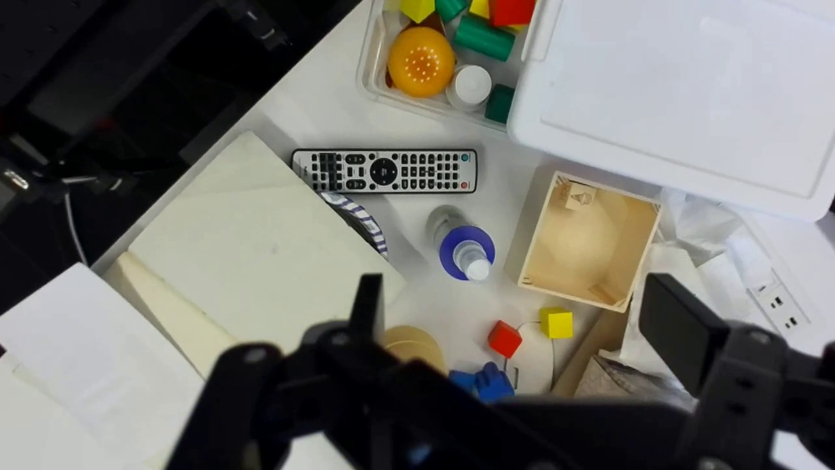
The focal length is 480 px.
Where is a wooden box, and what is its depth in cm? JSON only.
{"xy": [587, 226], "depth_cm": 59.2}
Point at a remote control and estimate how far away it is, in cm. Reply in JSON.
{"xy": [361, 172], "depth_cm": 53.3}
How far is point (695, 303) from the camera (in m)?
0.134
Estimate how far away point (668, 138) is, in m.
0.465
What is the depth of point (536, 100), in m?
0.437
